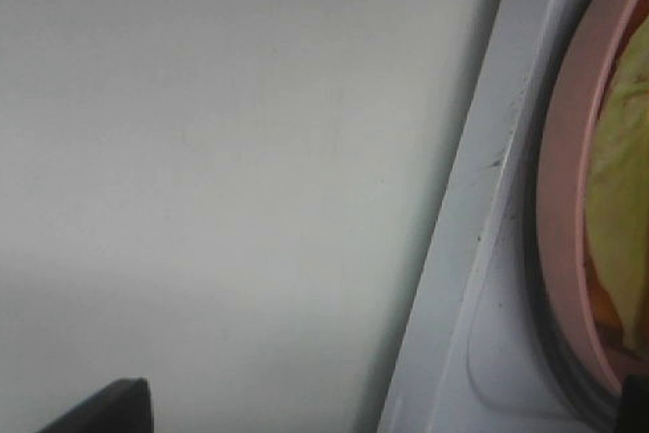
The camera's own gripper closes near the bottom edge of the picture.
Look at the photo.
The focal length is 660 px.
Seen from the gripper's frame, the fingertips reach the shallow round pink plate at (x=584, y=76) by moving 7.0 centimeters right, 4.7 centimeters up and 13.0 centimeters forward.
